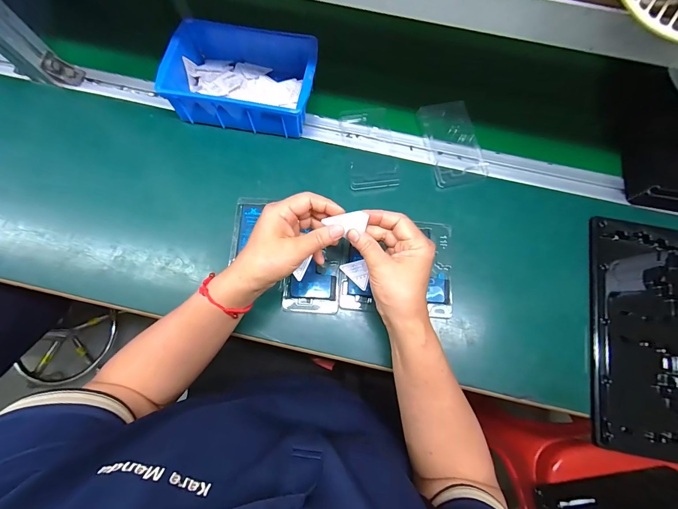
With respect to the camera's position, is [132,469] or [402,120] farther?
[402,120]

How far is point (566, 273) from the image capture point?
43.2cm

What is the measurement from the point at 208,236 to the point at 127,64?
516 millimetres

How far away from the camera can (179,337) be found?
32.2cm

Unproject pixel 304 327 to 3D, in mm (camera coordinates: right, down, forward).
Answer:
(-45, 95, 406)

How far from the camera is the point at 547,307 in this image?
16.83 inches

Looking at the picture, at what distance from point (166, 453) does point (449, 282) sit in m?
0.347

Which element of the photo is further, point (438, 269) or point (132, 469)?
point (438, 269)

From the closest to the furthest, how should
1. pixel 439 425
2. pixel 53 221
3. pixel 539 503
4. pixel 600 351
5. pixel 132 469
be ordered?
pixel 132 469 < pixel 439 425 < pixel 600 351 < pixel 53 221 < pixel 539 503

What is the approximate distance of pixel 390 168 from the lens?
0.449 metres

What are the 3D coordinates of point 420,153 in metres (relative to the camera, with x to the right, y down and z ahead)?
(0.122, -0.150, 0.465)

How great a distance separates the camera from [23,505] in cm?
17.1

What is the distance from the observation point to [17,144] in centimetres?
46.4

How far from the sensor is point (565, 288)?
0.429 meters

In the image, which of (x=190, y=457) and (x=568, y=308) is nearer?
(x=190, y=457)

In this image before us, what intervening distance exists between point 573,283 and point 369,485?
380 millimetres

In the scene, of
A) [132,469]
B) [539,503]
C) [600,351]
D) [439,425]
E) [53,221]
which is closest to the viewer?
[132,469]

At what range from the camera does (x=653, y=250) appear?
1.409 ft

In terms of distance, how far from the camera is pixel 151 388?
329mm

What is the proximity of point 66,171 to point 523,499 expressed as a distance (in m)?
1.030

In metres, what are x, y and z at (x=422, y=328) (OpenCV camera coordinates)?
(0.084, 0.074, 0.312)

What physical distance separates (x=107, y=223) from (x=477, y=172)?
1.730 feet

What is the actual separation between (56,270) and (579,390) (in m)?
0.702
